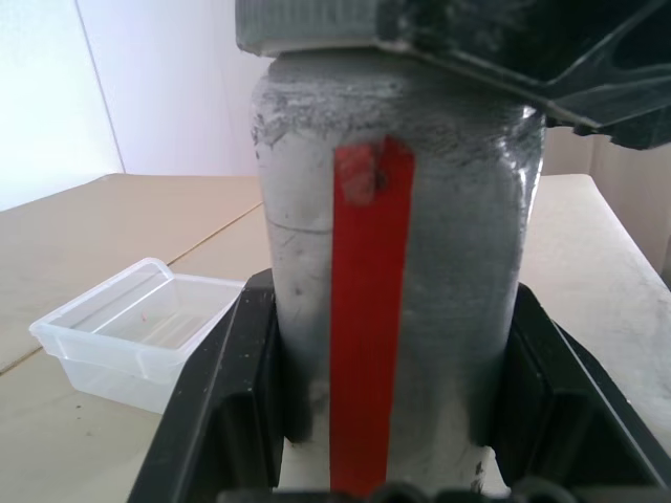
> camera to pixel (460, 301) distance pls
Depth: 58 mm.
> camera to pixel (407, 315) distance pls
Depth: 58 mm.
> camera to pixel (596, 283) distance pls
Depth: 291 mm.
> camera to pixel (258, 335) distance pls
Depth: 66 mm.
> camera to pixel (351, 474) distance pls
Depth: 70 mm.
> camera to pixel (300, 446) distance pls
Depth: 75 mm.
